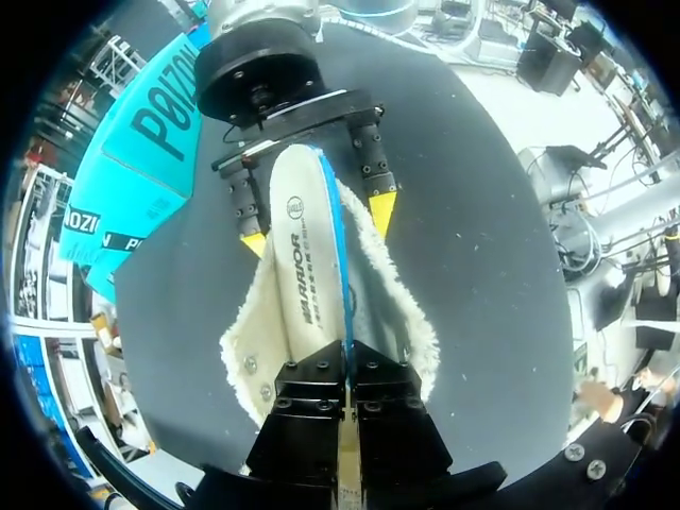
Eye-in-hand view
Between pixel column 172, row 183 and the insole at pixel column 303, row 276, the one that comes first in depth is the insole at pixel column 303, row 276.
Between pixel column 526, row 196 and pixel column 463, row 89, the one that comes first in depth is pixel column 526, row 196.
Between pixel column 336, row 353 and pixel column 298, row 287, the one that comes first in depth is pixel column 336, row 353.
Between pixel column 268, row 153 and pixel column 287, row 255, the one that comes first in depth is pixel column 287, row 255.
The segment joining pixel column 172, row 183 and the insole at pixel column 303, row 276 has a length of 228 mm.
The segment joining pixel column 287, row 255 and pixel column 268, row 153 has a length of 90 mm.
